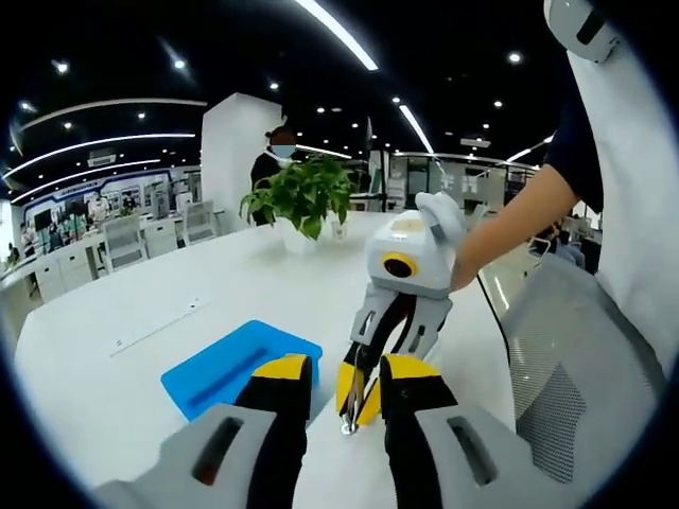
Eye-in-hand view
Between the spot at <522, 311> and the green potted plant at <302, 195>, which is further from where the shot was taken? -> green potted plant at <302, 195>
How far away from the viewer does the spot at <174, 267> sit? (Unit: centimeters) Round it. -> 62
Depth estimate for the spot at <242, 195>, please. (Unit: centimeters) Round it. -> 288
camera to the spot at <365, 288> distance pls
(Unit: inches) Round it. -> 20
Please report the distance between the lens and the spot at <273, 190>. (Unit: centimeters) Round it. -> 69
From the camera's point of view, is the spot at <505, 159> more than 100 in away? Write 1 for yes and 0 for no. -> 1
